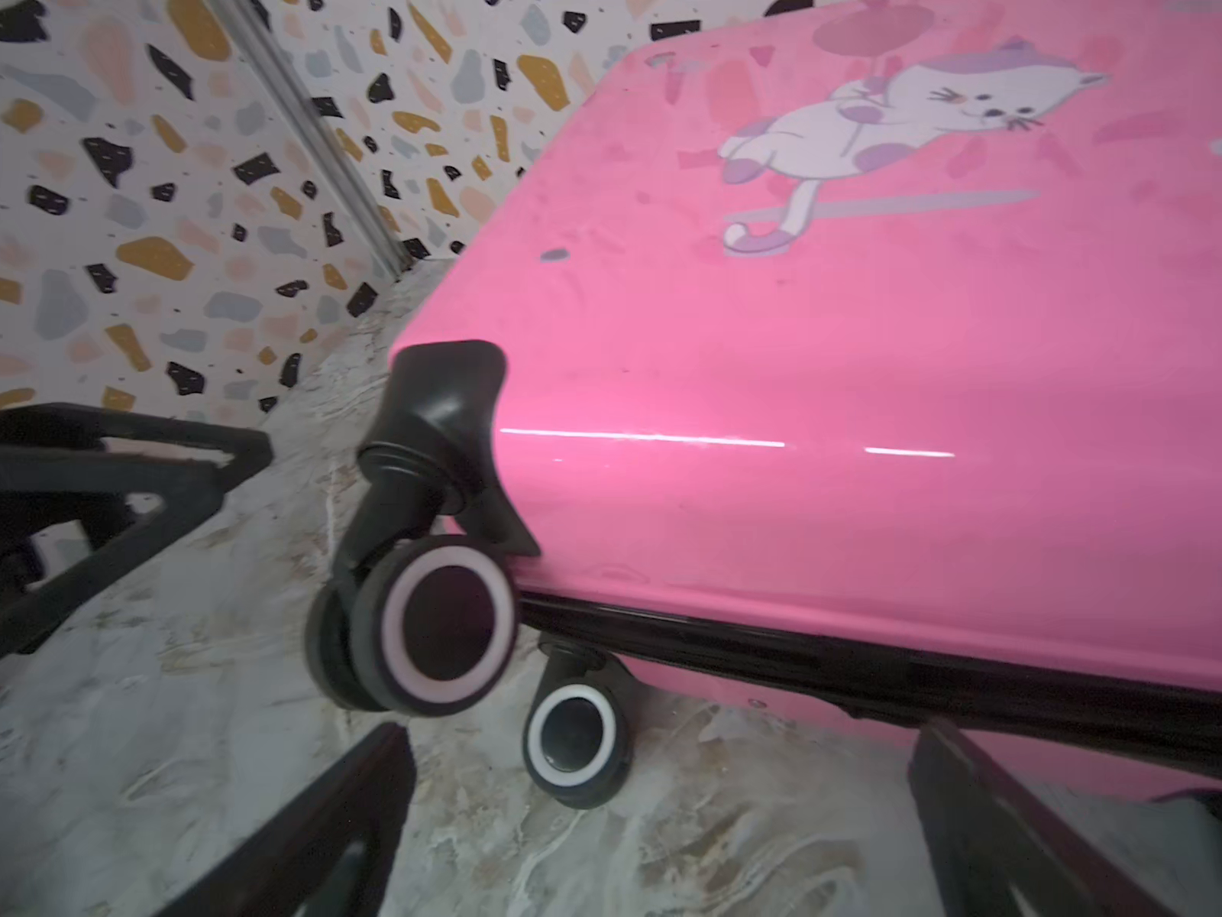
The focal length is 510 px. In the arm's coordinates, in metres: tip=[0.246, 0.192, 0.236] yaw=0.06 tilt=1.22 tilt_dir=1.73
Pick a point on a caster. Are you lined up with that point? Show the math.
Caster: pixel (432, 622)
Going straight down, the gripper lands at: (775, 887)
Gap right in the picture ~ -0.082 m
Gap up in the picture ~ 0.045 m
Picture right, in the arm's axes = (cos(yaw), sin(yaw)) = (cos(0.06), sin(0.06)) = (0.998, 0.060)
Picture up, in the arm's axes = (-sin(yaw), cos(yaw)) = (-0.060, 0.998)
Move = gap right * picture right + gap up * picture up = -0.082 * (0.998, 0.060) + 0.045 * (-0.060, 0.998) = (-0.085, 0.040) m
New position = tip + move = (0.246, 0.192) + (-0.085, 0.040) = (0.161, 0.232) m
Distance to move = sqrt((-0.085)**2 + 0.040**2) = 0.094 m
Lined up (within 0.02 m)? 0.094 >= 0.02, so no
